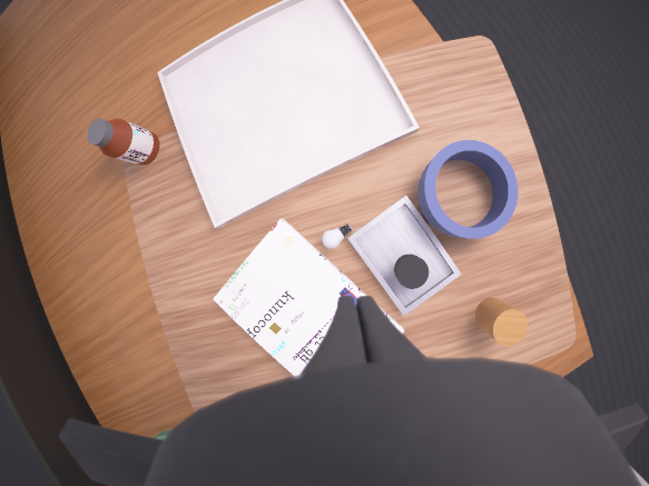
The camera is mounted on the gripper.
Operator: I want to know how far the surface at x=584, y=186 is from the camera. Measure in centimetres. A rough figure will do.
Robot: approximately 110 centimetres
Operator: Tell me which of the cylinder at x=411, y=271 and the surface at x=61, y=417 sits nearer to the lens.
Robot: the cylinder at x=411, y=271
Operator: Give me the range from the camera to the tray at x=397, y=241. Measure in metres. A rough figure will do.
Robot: approximately 0.37 metres
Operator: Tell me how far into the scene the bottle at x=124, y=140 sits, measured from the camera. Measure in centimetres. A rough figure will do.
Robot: approximately 34 centimetres
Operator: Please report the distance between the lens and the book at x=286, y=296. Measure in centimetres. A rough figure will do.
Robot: approximately 38 centimetres
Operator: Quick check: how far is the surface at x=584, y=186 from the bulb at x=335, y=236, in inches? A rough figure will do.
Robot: approximately 50 inches
